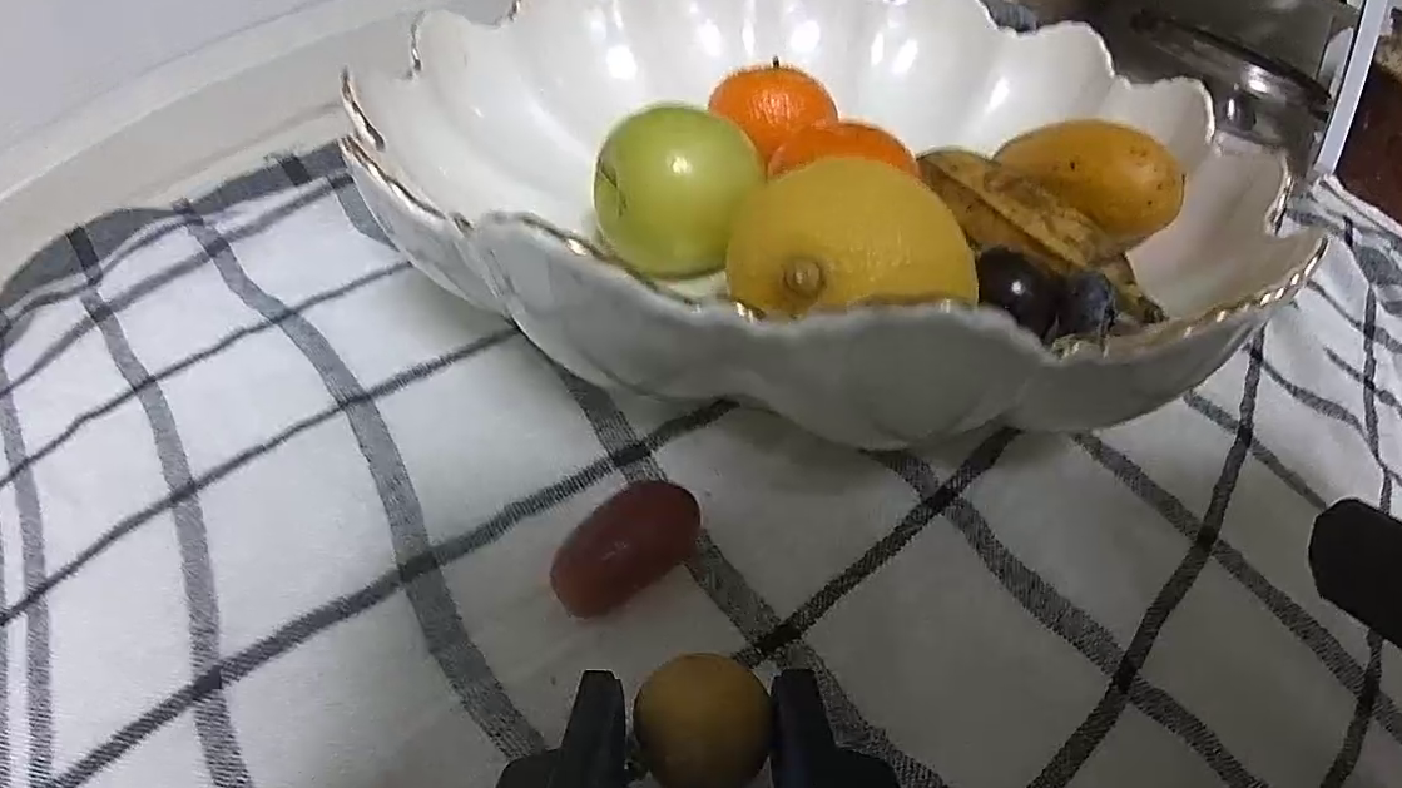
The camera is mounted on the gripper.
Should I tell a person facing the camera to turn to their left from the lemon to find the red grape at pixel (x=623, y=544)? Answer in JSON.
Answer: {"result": "no"}
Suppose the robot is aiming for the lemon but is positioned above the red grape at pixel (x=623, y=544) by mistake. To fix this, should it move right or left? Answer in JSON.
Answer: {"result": "right"}
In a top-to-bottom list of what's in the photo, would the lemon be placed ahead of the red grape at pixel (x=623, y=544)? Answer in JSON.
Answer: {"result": "yes"}
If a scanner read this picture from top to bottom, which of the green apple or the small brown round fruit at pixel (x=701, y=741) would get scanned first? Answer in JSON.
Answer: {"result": "the green apple"}
